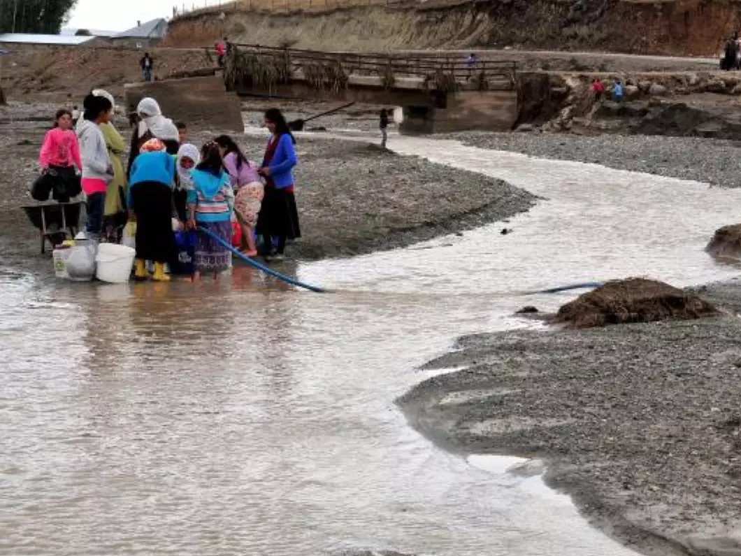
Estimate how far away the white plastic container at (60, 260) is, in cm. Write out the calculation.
Opposite edges: (61, 246), (59, 278)
Actual span ≈ 30.0 cm
Span in pixels = sqrt((61 - 59)^2 + (278 - 246)^2) = 32 px
Focal length ≈ 1370 px
Depth = focal length * actual span / span in pixels = 1370 * 30.0 / 32 = 1284.4 cm
